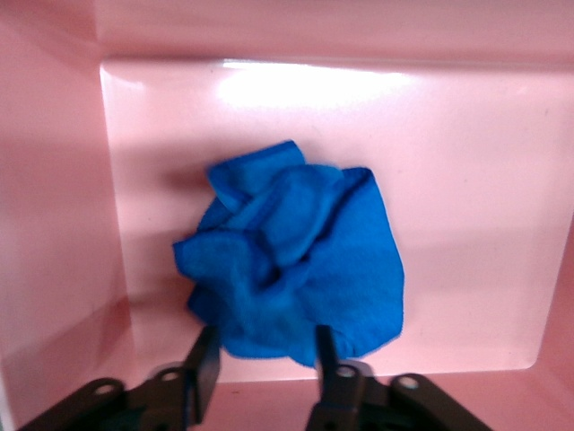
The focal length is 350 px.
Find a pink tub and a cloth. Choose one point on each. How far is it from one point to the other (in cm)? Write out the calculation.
Pink tub: pixel (126, 94), depth ≈ 19.0 cm
Cloth: pixel (291, 251), depth ≈ 20.1 cm
Offset in the image plane ≈ 12.6 cm
Depth offset = 20.1 − 19.0 = 1.1 cm
Total distance = √(offset in the image plane² + depth offset²) = √(12.6² + 1.1²) = 12.6 cm
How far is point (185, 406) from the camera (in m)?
0.096
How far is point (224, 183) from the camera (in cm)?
20.1
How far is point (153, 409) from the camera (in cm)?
9.3
